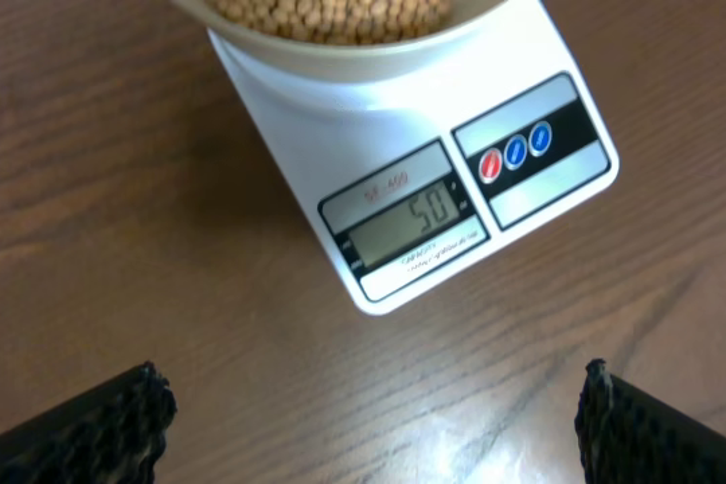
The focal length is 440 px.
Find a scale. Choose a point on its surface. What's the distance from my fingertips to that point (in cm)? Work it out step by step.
Where the fingertips would meet: at (374, 397), depth: about 9.5 cm
Scale: at (436, 159), depth: about 21.3 cm
Forward = object depth - fingertip depth = 21.3 - 9.5 = 11.8 cm
Right of the fingertips: about 2.9 cm
Down from the fingertips: about -7.4 cm
Straight-line distance = sqrt(forward^2 + right^2 + down^2) = sqrt(11.8^2 + 2.9^2 + (-7.4)^2) = 14.2 cm
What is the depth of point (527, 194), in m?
0.218
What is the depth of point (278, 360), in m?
0.216
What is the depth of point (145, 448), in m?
0.091
